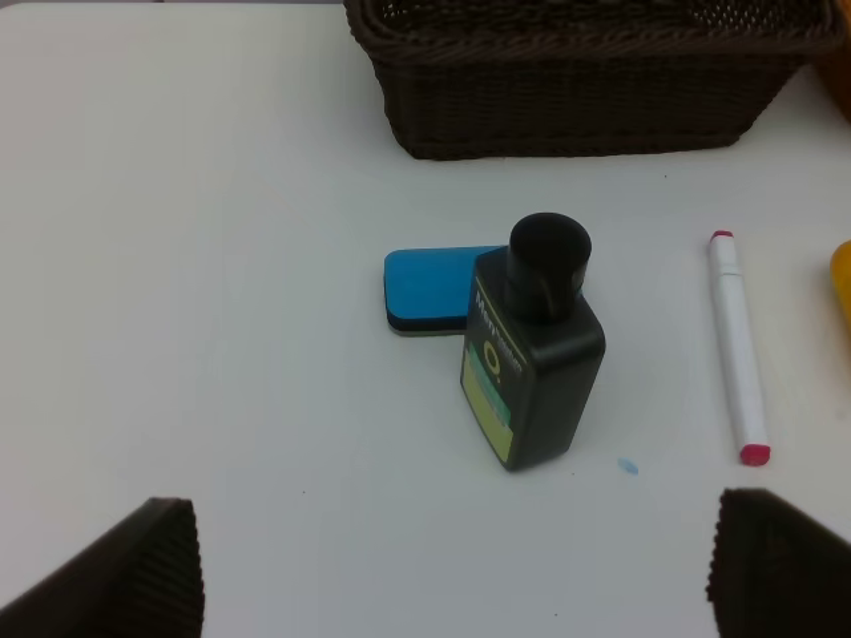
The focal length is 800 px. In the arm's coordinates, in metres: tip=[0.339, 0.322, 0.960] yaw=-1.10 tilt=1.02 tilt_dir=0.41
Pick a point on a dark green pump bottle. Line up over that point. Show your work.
Dark green pump bottle: at (536, 339)
Where the gripper would land: below the picture
Error right in the picture ≈ 0.053 m
Error up in the picture ≈ 0.133 m
Picture right, in the arm's axes = (cos(yaw), sin(yaw)) = (cos(-1.10), sin(-1.10)) = (0.454, -0.891)
Picture up, in the arm's axes = (-sin(yaw), cos(yaw)) = (0.891, 0.454)
Move = error right × picture right + error up × picture up = 0.053 × (0.454, -0.891) + 0.133 × (0.891, 0.454) = (0.143, 0.013) m
Target = tip + move = (0.339, 0.322) + (0.143, 0.013) = (0.482, 0.335) m
Length of the move = √(0.143² + 0.013²) = 0.144 m
Lined up already (within 0.02 m)? 0.144 ≥ 0.02, so no
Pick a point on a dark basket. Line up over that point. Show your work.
Dark basket: at (483, 79)
Where the gripper would land: below the picture
Error right in the picture ≈ 0.046 m
Error up in the picture ≈ 0.328 m
Picture right, in the arm's axes = (cos(yaw), sin(yaw)) = (cos(-1.10), sin(-1.10)) = (0.454, -0.891)
Picture up, in the arm's axes = (-sin(yaw), cos(yaw)) = (0.891, 0.454)
Move = error right × picture right + error up × picture up = 0.046 × (0.454, -0.891) + 0.328 × (0.891, 0.454) = (0.313, 0.108) m
Target = tip + move = (0.339, 0.322) + (0.313, 0.108) = (0.652, 0.430) m
Length of the move = √(0.313² + 0.108²) = 0.331 m
Lined up already (within 0.02 m)? 0.331 ≥ 0.02, so no
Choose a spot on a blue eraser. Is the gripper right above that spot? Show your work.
Blue eraser: at (427, 279)
Where the gripper would land: below the picture
Error right in the picture ≈ 0.018 m
Error up in the picture ≈ 0.230 m
Picture right, in the arm's axes = (cos(yaw), sin(yaw)) = (cos(-1.10), sin(-1.10)) = (0.454, -0.891)
Picture up, in the arm's axes = (-sin(yaw), cos(yaw)) = (0.891, 0.454)
Move = error right × picture right + error up × picture up = 0.018 × (0.454, -0.891) + 0.230 × (0.891, 0.454) = (0.213, 0.088) m
Target = tip + move = (0.339, 0.322) + (0.213, 0.088) = (0.552, 0.410) m
Length of the move = √(0.213² + 0.088²) = 0.230 m
Lined up (within 0.02 m)? 0.230 ≥ 0.02, so no
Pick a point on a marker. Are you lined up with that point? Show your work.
Marker: at (728, 286)
Where the gripper would land: below the picture
Error right in the picture ≈ 0.190 m
Error up in the picture ≈ 0.234 m
Picture right, in the arm's axes = (cos(yaw), sin(yaw)) = (cos(-1.10), sin(-1.10)) = (0.454, -0.891)
Picture up, in the arm's axes = (-sin(yaw), cos(yaw)) = (0.891, 0.454)
Move = error right × picture right + error up × picture up = 0.190 × (0.454, -0.891) + 0.234 × (0.891, 0.454) = (0.295, -0.063) m
Target = tip + move = (0.339, 0.322) + (0.295, -0.063) = (0.634, 0.259) m
Length of the move = √(0.295² + (-0.063)²) = 0.302 m
Lined up (within 0.02 m)? 0.302 ≥ 0.02, so no
